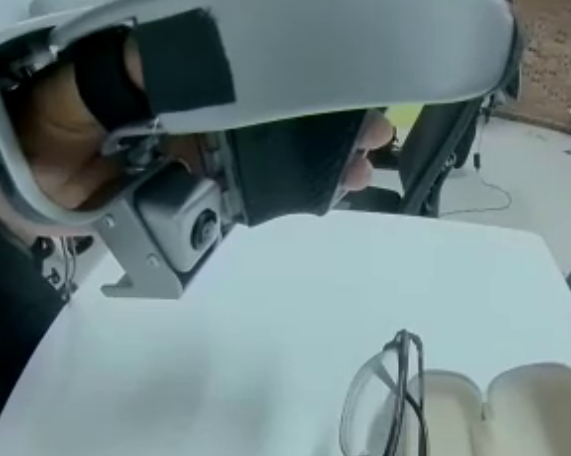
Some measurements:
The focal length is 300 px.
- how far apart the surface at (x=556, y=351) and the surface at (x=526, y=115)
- 481.2 centimeters.
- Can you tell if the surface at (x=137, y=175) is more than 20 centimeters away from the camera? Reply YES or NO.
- NO.
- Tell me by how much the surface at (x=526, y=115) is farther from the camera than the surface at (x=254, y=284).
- 312.3 centimeters.
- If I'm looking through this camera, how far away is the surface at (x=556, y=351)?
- 18.7 centimeters.
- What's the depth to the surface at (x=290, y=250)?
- 36.3 centimeters.
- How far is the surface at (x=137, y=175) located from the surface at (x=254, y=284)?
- 20.5 centimeters.
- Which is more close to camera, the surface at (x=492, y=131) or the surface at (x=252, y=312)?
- The surface at (x=252, y=312).
